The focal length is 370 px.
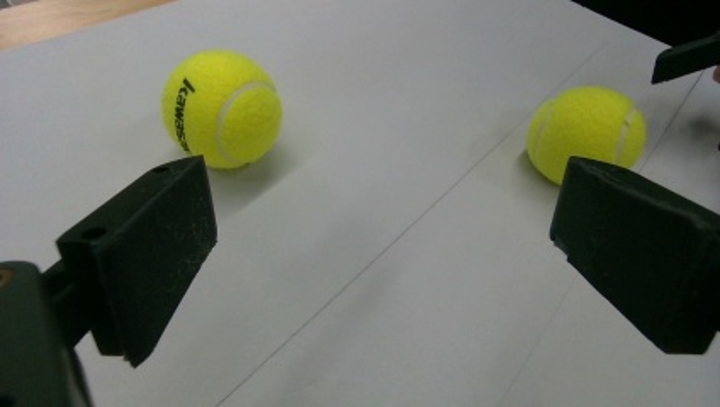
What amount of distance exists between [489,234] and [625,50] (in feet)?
1.083

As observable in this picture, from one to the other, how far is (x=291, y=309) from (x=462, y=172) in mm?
149

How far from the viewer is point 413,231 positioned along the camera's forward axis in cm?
22.3

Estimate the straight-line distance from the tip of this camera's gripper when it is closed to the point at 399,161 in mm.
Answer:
150

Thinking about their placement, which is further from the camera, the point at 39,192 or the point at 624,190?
the point at 39,192

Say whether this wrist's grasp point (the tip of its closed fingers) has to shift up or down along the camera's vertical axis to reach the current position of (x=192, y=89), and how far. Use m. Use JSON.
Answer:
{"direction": "up", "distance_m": 0.053}

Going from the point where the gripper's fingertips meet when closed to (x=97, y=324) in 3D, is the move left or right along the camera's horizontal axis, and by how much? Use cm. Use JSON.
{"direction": "left", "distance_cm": 5.0}

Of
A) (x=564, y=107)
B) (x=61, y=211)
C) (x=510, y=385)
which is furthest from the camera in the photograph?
(x=564, y=107)

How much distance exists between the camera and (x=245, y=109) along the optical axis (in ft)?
0.625

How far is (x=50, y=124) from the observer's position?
0.768 feet

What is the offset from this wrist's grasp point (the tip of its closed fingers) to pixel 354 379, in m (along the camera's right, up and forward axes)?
(-0.007, -0.086, 0.062)

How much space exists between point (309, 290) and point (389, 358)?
5.2 cm

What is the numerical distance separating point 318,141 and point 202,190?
0.562 feet

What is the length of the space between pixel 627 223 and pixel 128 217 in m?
0.095

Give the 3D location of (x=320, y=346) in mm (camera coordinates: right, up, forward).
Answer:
(-19, -69, 176)

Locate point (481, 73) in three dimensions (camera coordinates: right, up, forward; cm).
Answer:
(11.0, 11.8, 33.2)

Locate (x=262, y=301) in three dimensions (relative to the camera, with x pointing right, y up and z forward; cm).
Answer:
(-4.9, -4.9, 18.5)

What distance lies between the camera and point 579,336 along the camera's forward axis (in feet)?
0.652

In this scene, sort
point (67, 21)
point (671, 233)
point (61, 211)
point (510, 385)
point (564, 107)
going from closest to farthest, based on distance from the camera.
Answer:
point (671, 233), point (510, 385), point (61, 211), point (564, 107), point (67, 21)

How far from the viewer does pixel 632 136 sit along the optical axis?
21.5cm

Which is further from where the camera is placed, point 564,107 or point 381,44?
point 381,44

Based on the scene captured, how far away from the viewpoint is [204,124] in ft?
0.611

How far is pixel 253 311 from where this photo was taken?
18.2cm

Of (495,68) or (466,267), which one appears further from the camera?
(495,68)

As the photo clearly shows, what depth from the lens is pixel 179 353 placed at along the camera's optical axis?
6.53 inches

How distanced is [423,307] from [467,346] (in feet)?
0.094

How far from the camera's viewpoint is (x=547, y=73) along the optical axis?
0.349 metres
